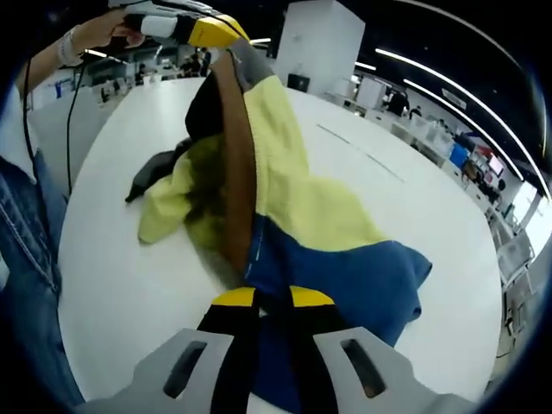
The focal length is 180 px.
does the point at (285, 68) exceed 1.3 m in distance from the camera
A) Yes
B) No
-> A) Yes
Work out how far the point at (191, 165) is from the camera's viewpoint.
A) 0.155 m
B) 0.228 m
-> A) 0.155 m
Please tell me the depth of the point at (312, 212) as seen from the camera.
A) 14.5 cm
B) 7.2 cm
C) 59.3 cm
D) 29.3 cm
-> A) 14.5 cm
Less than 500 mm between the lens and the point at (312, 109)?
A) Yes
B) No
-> B) No
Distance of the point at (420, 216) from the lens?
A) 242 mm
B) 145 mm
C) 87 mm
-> A) 242 mm
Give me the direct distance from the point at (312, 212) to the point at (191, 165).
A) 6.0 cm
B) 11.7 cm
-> B) 11.7 cm
